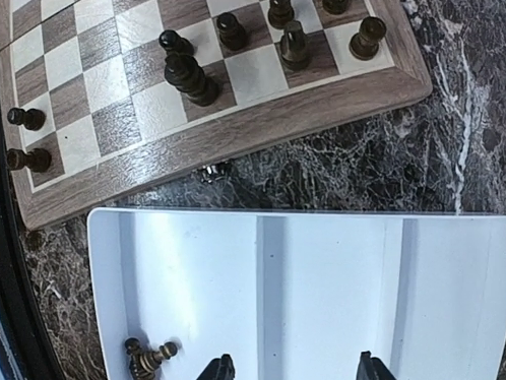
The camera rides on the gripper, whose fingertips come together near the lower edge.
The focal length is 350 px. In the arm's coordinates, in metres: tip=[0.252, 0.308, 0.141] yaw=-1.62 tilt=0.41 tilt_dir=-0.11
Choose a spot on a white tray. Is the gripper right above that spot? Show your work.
White tray: pixel (291, 294)
Where the gripper would land: (291, 272)
Gap right in the image ≈ 0.000 m
Gap up in the image ≈ -0.015 m
Image right, in the arm's axes = (cos(yaw), sin(yaw)) = (cos(-1.62), sin(-1.62)) = (-0.049, -0.999)
Image up, in the arm's axes = (-sin(yaw), cos(yaw)) = (0.999, -0.049)
Move = gap right × image right + gap up × image up = 0.000 × (-0.049, -0.999) + (-0.015) × (0.999, -0.049) = (-0.015, 0.001) m
Goal = tip + move = (0.252, 0.308) + (-0.015, 0.001) = (0.237, 0.309) m
Length of the move = √((-0.015)² + 0.001²) = 0.015 m
Lined up (within 0.02 m)? 0.015 < 0.02, so yes
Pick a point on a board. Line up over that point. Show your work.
Board: pixel (122, 133)
Where the gripper would land: (291, 272)
Gap right in the image ≈ -0.102 m
Gap up in the image ≈ 0.088 m
Image right, in the arm's axes = (cos(yaw), sin(yaw)) = (cos(-1.62), sin(-1.62)) = (-0.049, -0.999)
Image up, in the arm's axes = (-sin(yaw), cos(yaw)) = (0.999, -0.049)
Move = gap right × image right + gap up × image up = -0.102 × (-0.049, -0.999) + 0.088 × (0.999, -0.049) = (0.093, 0.098) m
Goal = tip + move = (0.252, 0.308) + (0.093, 0.098) = (0.345, 0.406) m
Length of the move = √(0.093² + 0.098²) = 0.135 m
Lined up to begin with (within 0.02 m)? 0.135 ≥ 0.02, so no
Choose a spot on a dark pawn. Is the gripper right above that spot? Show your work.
Dark pawn: pixel (363, 45)
Where the gripper would land: (291, 272)
Gap right in the image ≈ 0.040 m
Gap up in the image ≈ 0.132 m
Image right, in the arm's axes = (cos(yaw), sin(yaw)) = (cos(-1.62), sin(-1.62)) = (-0.049, -0.999)
Image up, in the arm's axes = (-sin(yaw), cos(yaw)) = (0.999, -0.049)
Move = gap right × image right + gap up × image up = 0.040 × (-0.049, -0.999) + 0.132 × (0.999, -0.049) = (0.130, -0.046) m
Goal = tip + move = (0.252, 0.308) + (0.130, -0.046) = (0.382, 0.262) m
Length of the move = √(0.130² + (-0.046)²) = 0.138 m
Lined up (within 0.02 m)? 0.138 ≥ 0.02, so no
